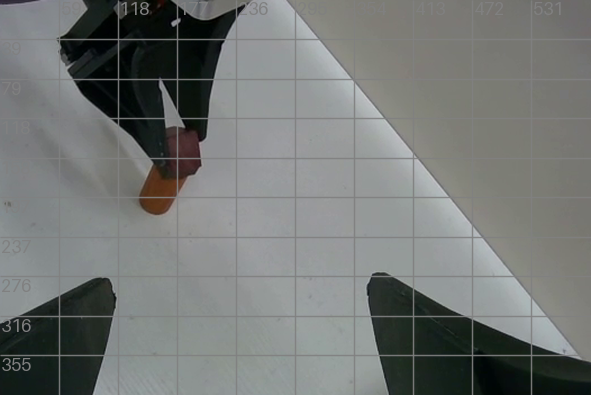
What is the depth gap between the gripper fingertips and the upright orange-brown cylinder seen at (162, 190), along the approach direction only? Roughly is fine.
~18 centimeters
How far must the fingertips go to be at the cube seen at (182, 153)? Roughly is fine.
~20 centimeters
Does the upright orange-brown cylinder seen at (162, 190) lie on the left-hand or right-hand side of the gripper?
left
